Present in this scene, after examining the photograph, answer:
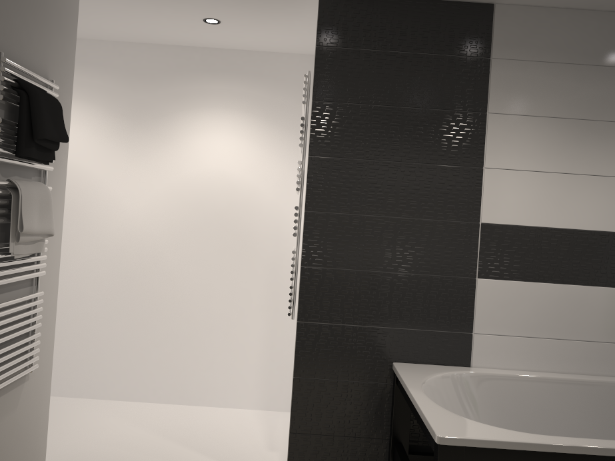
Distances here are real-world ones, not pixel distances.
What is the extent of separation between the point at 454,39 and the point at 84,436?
120 inches

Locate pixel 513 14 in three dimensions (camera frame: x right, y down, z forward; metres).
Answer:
(1.05, -1.10, 2.97)

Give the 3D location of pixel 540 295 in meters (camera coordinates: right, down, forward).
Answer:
(1.18, 0.33, 3.00)

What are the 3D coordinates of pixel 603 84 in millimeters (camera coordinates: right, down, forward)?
(1504, -744, 2978)

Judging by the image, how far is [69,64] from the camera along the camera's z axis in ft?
9.17

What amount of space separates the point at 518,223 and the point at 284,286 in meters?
1.77

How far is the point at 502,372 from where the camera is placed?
9.67ft

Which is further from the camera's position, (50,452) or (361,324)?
(50,452)

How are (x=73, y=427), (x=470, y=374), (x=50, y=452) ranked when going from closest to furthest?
(x=470, y=374) < (x=50, y=452) < (x=73, y=427)

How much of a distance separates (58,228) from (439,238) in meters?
1.87

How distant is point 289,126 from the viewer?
4.16 meters

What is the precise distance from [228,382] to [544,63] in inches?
113

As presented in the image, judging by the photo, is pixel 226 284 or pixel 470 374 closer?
pixel 470 374

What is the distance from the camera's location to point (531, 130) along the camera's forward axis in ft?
9.78

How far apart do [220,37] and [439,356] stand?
245cm

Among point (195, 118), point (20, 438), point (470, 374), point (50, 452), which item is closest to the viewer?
point (20, 438)

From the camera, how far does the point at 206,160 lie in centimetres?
416

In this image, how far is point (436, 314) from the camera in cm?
300

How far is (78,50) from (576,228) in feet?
11.3

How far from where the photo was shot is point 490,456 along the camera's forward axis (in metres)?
2.02

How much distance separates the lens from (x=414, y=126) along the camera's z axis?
2977 millimetres

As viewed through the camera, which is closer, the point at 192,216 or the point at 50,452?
the point at 50,452

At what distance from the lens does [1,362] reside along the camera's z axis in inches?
90.3
